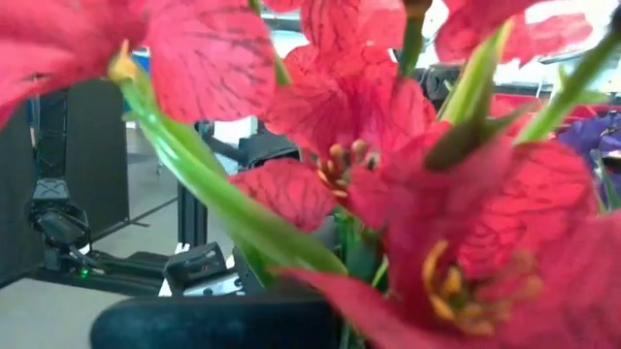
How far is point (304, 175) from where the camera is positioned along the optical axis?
91 mm

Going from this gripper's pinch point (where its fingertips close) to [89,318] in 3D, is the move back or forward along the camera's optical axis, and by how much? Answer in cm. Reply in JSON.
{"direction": "forward", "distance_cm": 145.1}

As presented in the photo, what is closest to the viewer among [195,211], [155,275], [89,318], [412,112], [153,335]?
[153,335]

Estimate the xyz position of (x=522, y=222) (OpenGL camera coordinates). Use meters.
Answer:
(0.043, -0.010, -0.064)

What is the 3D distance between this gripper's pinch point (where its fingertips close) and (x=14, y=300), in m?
2.31

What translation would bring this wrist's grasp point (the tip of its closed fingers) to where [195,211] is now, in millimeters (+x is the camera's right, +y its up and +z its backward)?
(-188, -36, -367)

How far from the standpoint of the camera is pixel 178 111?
0.278 feet

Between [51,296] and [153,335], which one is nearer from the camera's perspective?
[153,335]

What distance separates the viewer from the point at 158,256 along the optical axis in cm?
225.9

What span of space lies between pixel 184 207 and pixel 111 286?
209mm

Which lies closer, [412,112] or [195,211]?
[412,112]

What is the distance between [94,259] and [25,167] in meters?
1.85

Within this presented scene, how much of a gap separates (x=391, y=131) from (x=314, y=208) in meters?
0.03

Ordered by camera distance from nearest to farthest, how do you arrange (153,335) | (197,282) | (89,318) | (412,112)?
(153,335)
(412,112)
(197,282)
(89,318)

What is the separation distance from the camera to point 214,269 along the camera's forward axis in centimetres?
21.3

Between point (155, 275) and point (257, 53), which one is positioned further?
point (155, 275)

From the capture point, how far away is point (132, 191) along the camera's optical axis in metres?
3.48

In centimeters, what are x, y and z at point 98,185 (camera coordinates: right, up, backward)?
(-163.8, -7.4, -238.5)

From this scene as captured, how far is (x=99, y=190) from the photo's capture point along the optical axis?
2.40m

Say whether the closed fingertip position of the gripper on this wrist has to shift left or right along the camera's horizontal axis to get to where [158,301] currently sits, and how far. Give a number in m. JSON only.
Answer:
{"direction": "left", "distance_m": 0.028}

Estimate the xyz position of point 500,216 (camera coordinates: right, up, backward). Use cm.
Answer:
(3.9, -0.9, -6.5)

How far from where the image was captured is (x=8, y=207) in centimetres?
178.7

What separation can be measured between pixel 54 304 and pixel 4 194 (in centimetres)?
70.1

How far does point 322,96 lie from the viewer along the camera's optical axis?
0.09m

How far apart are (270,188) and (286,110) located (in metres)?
0.02

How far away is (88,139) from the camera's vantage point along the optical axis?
2.25 meters

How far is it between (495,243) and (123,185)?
3108mm
